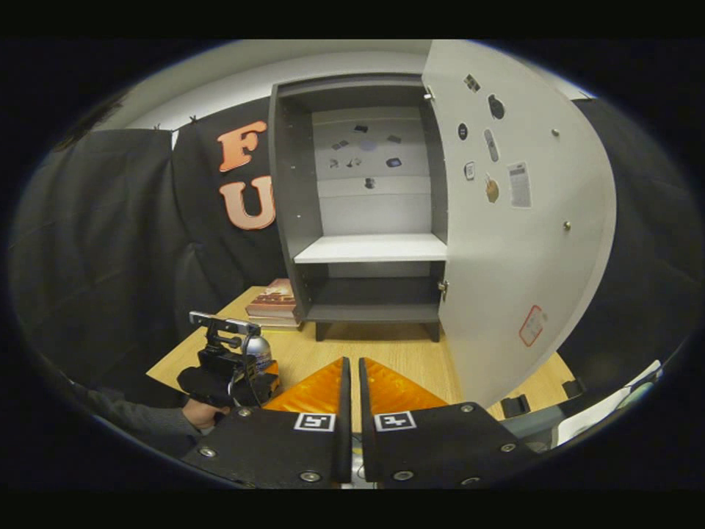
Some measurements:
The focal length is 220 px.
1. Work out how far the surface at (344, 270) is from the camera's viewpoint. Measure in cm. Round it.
around 88 cm
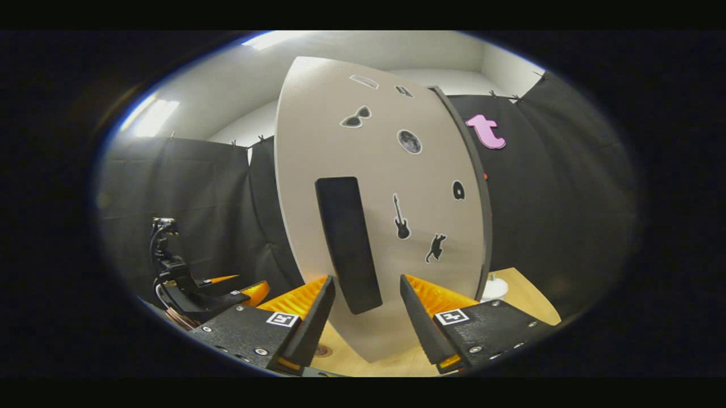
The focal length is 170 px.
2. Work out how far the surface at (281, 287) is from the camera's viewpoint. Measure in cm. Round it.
around 65 cm
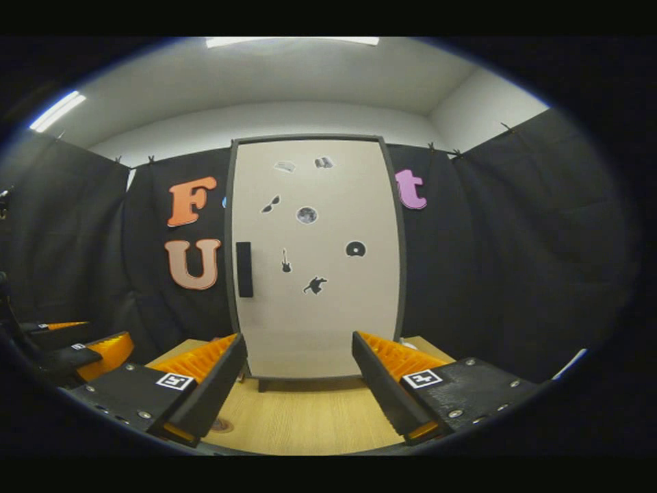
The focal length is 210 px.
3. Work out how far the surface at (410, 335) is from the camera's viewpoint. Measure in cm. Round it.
around 90 cm
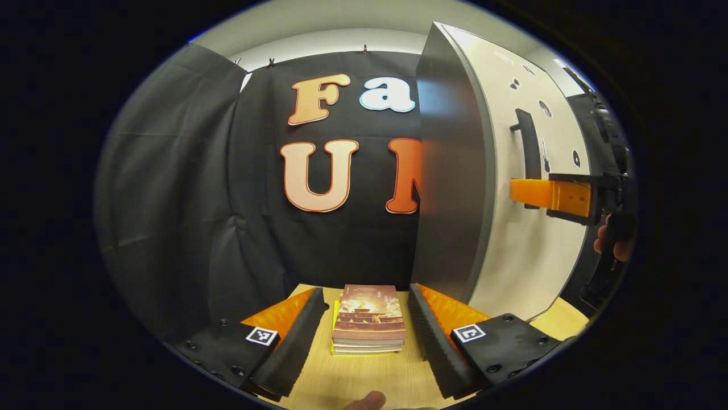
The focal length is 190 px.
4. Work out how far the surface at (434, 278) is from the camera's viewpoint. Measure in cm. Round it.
around 38 cm
